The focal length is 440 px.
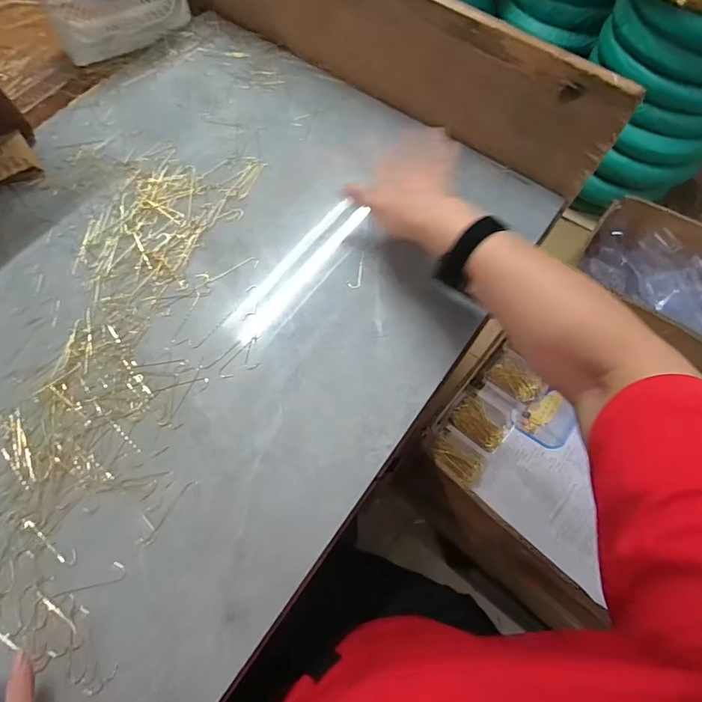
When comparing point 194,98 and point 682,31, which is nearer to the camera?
point 194,98

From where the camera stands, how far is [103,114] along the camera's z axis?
59.2 centimetres

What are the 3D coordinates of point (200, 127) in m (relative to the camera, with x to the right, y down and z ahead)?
(-0.198, -0.293, 0.579)

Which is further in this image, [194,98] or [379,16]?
[194,98]

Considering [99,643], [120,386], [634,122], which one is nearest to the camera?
[99,643]

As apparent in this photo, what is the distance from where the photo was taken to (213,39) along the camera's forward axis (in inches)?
25.81

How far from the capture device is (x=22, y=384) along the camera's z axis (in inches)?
17.21

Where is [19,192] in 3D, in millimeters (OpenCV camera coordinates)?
(-396, -189, 527)

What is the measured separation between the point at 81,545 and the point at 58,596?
0.039m

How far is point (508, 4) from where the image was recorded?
60.98 inches

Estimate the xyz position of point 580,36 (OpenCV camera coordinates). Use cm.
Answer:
(76.4, -104.9, 147.0)

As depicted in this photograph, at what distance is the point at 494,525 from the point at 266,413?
283mm

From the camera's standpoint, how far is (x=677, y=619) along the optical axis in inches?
7.72

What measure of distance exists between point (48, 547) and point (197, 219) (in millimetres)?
362

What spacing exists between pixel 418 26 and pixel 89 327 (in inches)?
19.59

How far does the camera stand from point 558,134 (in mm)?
514

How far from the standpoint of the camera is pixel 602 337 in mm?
297

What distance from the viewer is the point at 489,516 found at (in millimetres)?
485

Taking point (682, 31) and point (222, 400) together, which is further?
point (682, 31)

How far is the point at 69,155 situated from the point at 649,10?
4.819 ft

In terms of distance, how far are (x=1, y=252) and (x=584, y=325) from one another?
0.593 metres

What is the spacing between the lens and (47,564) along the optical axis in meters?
0.375

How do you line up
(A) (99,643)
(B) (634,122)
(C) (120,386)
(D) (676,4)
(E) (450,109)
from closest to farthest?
(A) (99,643) < (C) (120,386) < (E) (450,109) < (D) (676,4) < (B) (634,122)
